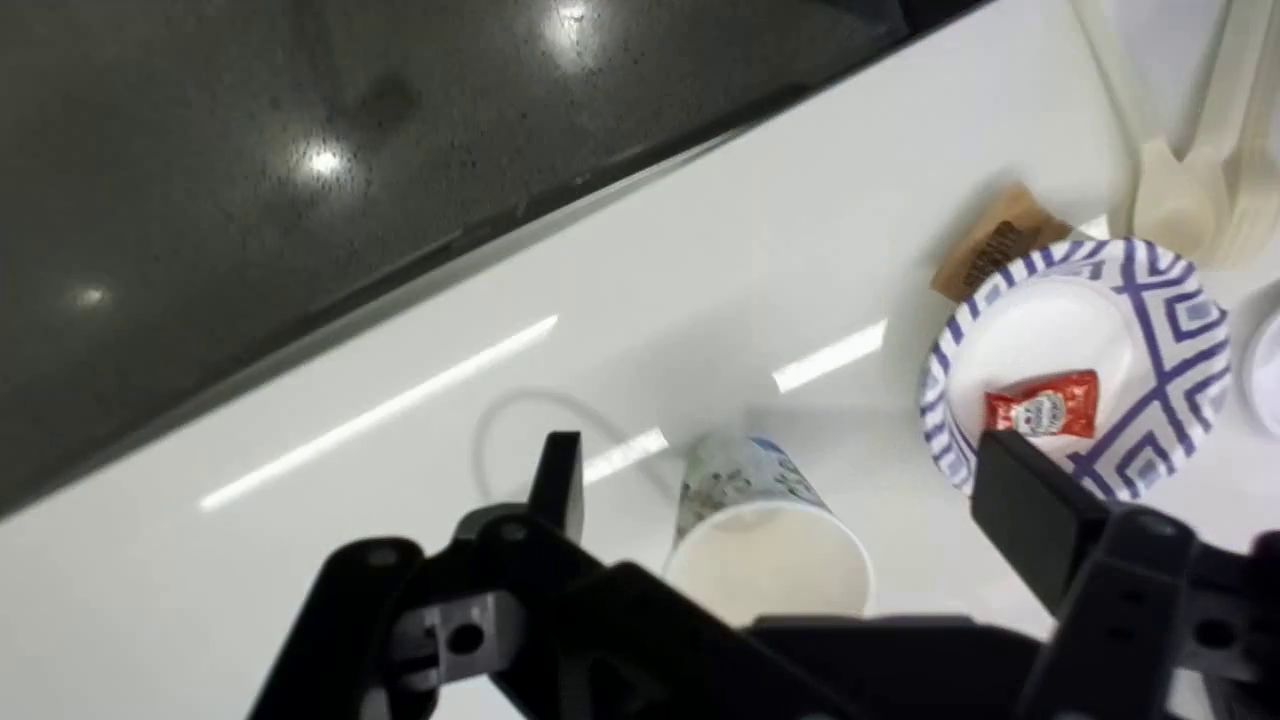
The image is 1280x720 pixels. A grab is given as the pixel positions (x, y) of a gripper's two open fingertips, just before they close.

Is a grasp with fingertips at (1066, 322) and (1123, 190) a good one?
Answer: Yes

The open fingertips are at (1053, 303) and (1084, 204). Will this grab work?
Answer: Yes

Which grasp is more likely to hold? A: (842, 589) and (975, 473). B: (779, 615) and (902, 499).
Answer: B

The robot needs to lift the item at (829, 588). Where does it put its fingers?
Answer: [[719, 630], [874, 520]]

